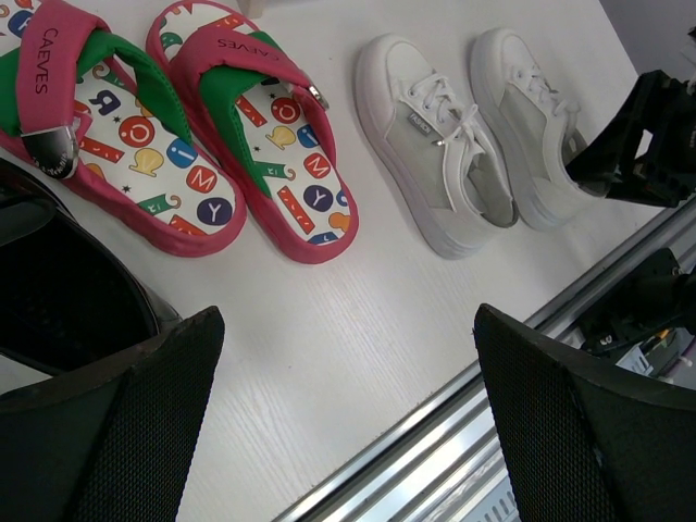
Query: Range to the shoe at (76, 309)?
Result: Around 29.7 cm.
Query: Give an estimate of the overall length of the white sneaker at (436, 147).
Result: Around 22.9 cm.
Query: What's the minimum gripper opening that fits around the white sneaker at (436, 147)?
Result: Around 9.9 cm.
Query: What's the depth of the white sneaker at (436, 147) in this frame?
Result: Around 39.5 cm.
